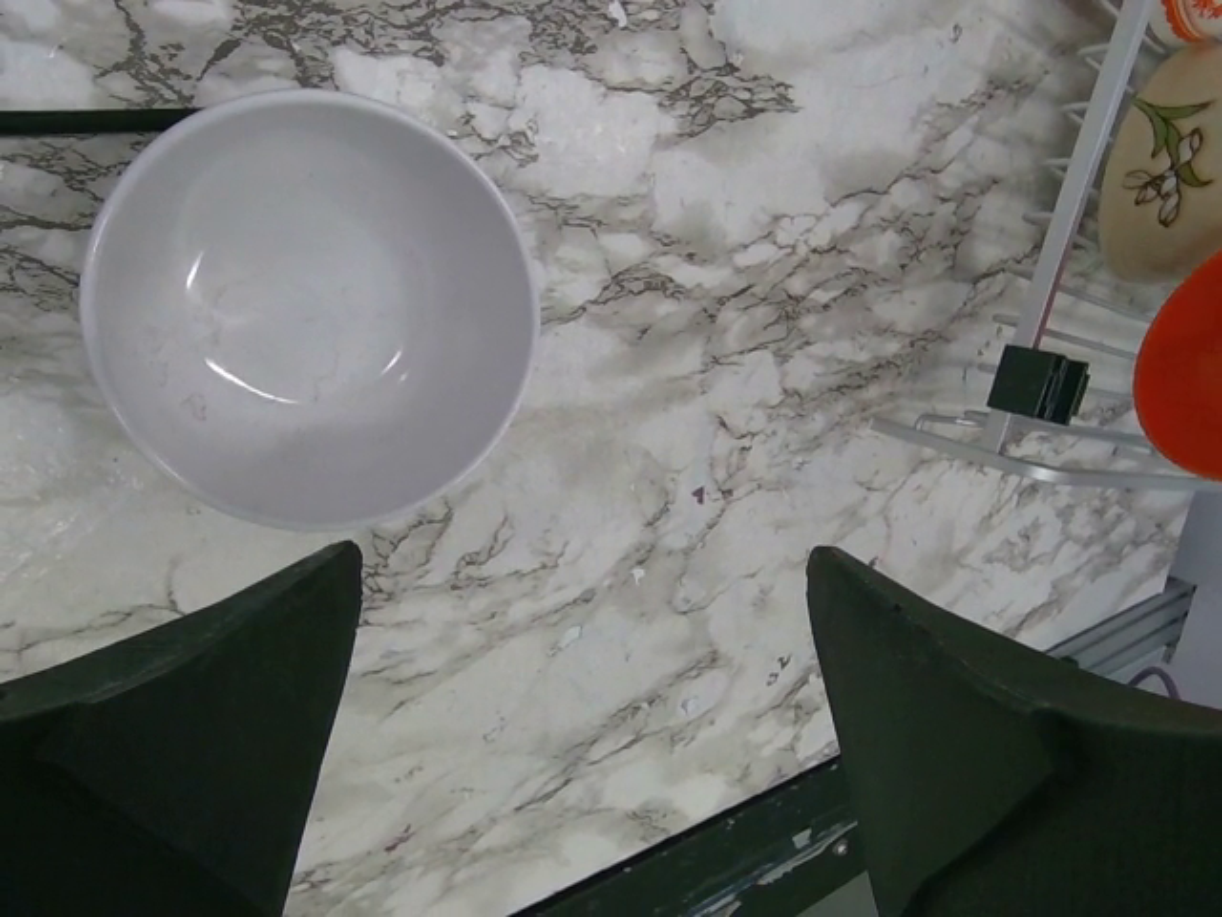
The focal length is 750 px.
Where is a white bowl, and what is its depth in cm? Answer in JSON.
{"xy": [312, 306], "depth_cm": 22.5}
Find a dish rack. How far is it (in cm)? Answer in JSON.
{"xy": [999, 438], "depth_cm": 34.5}
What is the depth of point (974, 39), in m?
0.350
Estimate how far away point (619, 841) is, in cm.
39.8
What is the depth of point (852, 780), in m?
0.121
